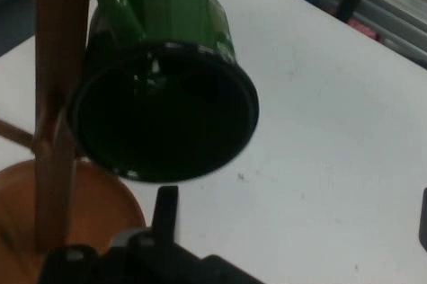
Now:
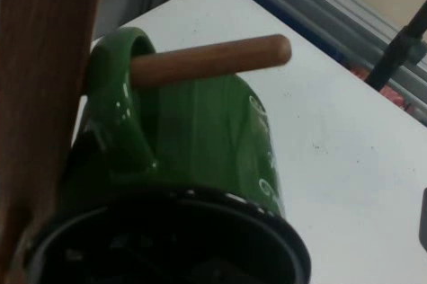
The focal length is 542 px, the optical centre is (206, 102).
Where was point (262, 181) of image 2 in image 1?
[220, 45]
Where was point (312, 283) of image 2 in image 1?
[293, 178]
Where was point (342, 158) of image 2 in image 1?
[313, 80]
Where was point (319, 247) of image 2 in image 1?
[298, 151]
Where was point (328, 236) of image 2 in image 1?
[305, 142]
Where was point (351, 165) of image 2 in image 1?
[322, 85]
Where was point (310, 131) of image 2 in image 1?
[284, 60]
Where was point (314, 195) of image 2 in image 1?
[290, 111]
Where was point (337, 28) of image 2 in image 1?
out of view
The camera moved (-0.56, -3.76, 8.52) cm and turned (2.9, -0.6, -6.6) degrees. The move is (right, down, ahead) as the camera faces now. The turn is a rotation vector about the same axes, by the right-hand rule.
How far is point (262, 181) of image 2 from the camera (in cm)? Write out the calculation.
Same point in image 1: (220, 45)
Lens distortion: small
Without the rotation = (220, 45) rotated by (-2.9, 0.6, 6.6) degrees = (230, 75)
Shift in y = 75 - 181 = -106 px
Pixels from centre = 75 - 102 = -27 px
Depth = (focal length * move down - pixels from centre * move ahead) / shift = (542 * (-3.76) - (-27) * 8.52) / (-106) = (-2037.92 - (-230.04)) / (-106) = -1807.88 / (-106) = 17.1 cm
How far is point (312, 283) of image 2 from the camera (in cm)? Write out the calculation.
Same point in image 1: (293, 178)
Lens distortion: small
Without the rotation = (293, 178) rotated by (-2.9, 0.6, 6.6) degrees = (289, 216)
Shift in y = 216 - 283 = -67 px
Pixels from centre = 216 - 102 = 114 px
Depth = (focal length * move down - pixels from centre * move ahead) / shift = (542 * (-3.76) - 114 * 8.52) / (-67) = (-2037.92 - 971.28) / (-67) = -3009.2 / (-67) = 44.9 cm
